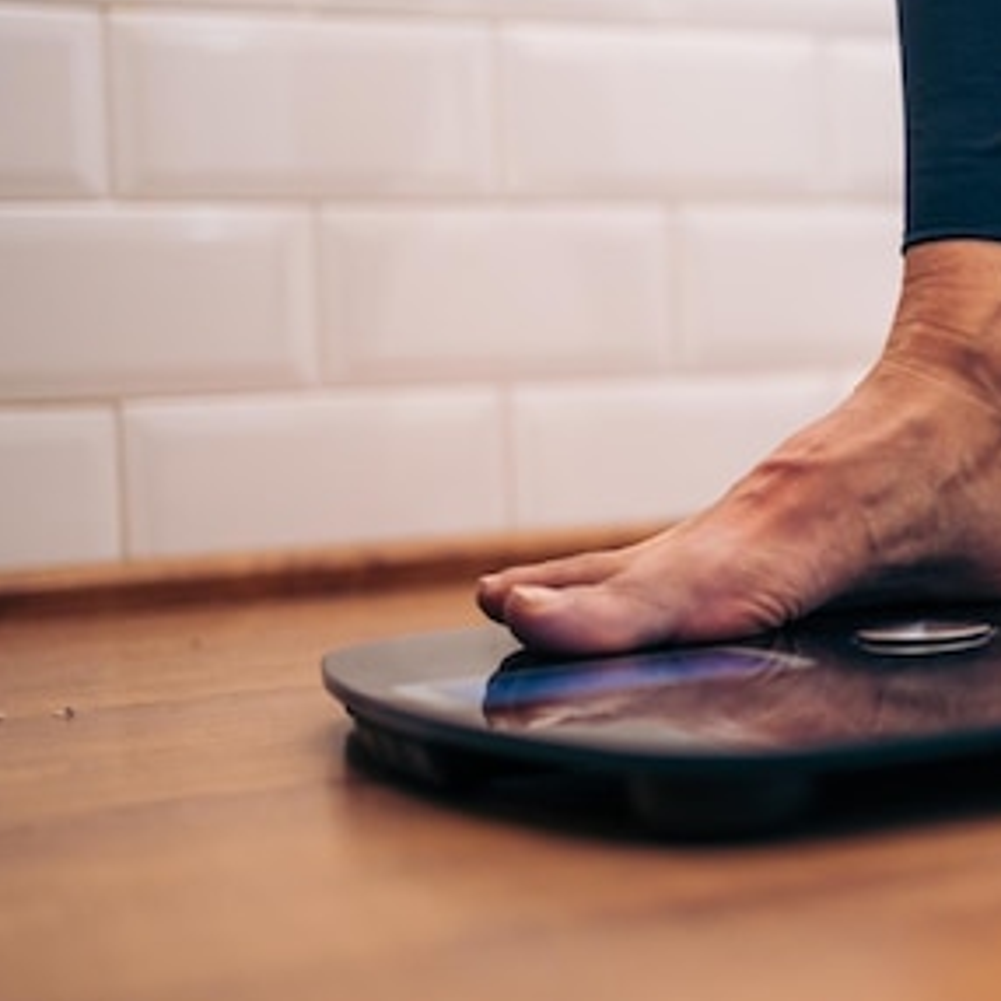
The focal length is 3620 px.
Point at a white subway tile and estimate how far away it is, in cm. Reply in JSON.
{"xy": [99, 302], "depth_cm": 159.5}
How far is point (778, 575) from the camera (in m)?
1.134
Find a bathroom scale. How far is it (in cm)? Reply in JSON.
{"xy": [922, 694], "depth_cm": 101.5}
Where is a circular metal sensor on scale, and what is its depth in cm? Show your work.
Location: (925, 638)
Edge pixels: (855, 642), (999, 631)
Size in pixels = sqrt((999 - 855)^2 + (642 - 631)^2) = 144 px
Real size: about 4.3 cm
Distance = focal length * real size / size in pixels = 3620 * 4.3 / 144 = 108.1 cm
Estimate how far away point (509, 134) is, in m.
1.700
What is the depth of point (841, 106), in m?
1.797
